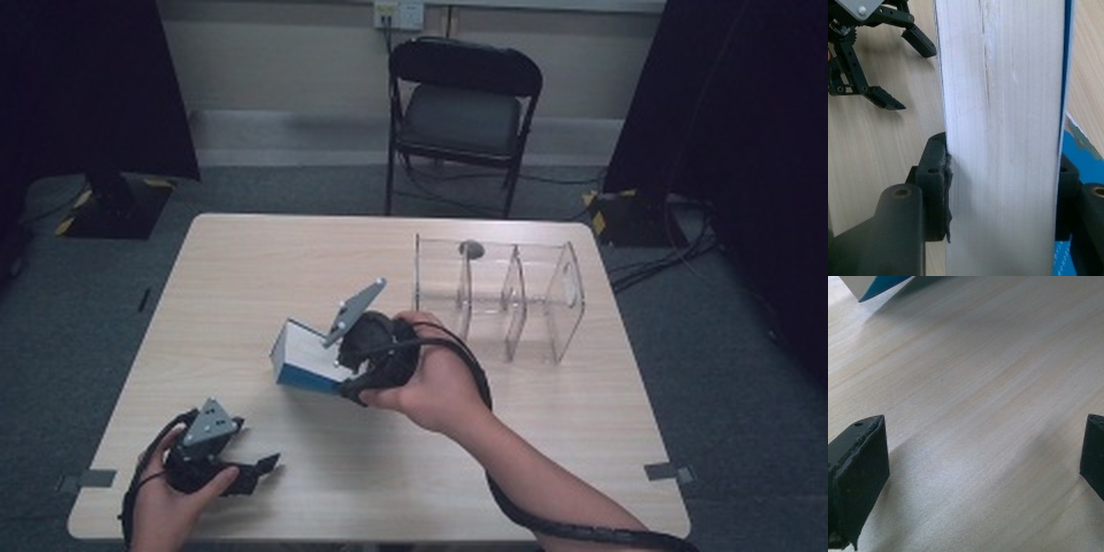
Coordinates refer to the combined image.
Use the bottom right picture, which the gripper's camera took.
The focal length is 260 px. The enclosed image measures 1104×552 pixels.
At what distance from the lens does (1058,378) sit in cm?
13.5

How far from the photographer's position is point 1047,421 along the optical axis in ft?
0.403

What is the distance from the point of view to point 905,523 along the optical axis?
98mm

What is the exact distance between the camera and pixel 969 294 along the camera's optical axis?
16.3 centimetres

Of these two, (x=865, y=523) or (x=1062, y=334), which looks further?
(x=1062, y=334)

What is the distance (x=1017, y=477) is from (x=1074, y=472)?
0.081ft

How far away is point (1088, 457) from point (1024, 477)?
0.032m

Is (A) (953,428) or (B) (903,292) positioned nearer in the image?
(A) (953,428)

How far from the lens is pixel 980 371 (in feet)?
0.441

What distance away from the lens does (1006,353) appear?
0.141m

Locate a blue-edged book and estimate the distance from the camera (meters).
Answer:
[879, 281], 0.135 meters

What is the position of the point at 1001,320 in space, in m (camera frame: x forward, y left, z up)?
(0.154, -0.021, 0.055)

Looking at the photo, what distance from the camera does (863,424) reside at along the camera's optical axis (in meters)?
0.084

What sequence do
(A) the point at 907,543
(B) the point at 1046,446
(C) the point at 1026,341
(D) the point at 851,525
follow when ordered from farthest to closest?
(C) the point at 1026,341 → (B) the point at 1046,446 → (A) the point at 907,543 → (D) the point at 851,525

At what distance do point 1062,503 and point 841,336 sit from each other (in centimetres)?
13.7

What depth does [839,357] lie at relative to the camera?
13.4cm

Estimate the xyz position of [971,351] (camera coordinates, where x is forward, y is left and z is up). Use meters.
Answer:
(0.141, -0.003, 0.034)

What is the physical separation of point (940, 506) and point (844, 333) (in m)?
0.107
